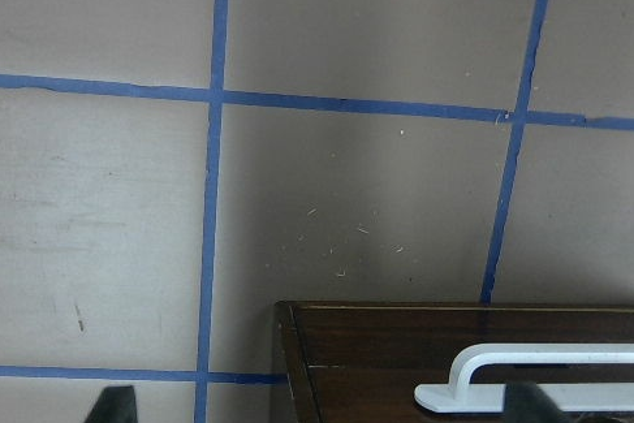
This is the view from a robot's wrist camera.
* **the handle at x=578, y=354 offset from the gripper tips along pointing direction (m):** 0.21
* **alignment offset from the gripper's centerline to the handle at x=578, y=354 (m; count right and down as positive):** +0.17, +0.07
